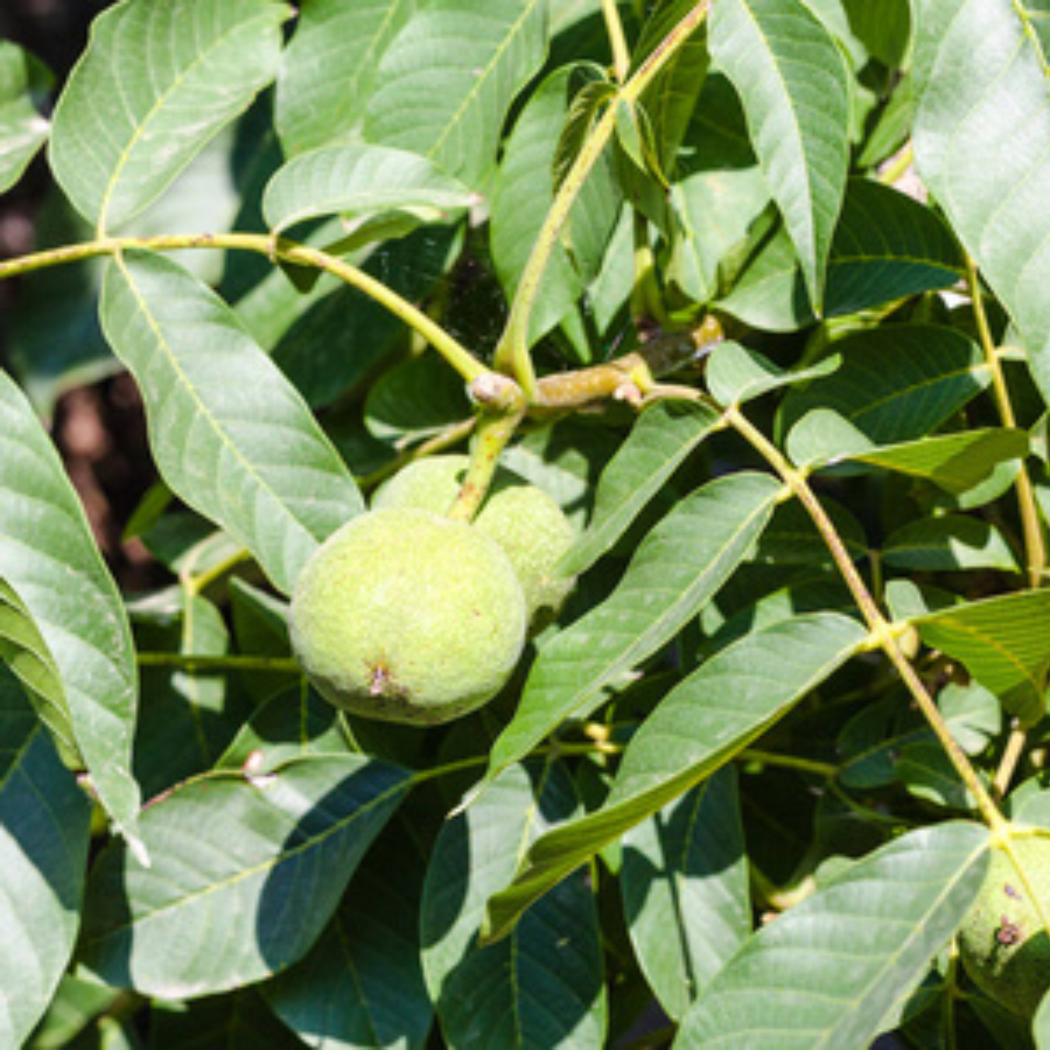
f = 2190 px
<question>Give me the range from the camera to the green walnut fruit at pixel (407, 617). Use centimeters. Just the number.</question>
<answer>41.4</answer>
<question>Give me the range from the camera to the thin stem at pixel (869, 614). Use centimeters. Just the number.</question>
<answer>42.6</answer>
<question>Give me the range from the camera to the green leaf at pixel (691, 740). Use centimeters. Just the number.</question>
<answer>40.0</answer>
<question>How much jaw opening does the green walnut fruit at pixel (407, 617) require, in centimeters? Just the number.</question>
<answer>4.4</answer>
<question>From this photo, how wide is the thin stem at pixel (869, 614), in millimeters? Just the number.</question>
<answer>3</answer>
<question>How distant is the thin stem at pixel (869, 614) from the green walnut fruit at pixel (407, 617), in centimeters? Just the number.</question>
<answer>8.9</answer>
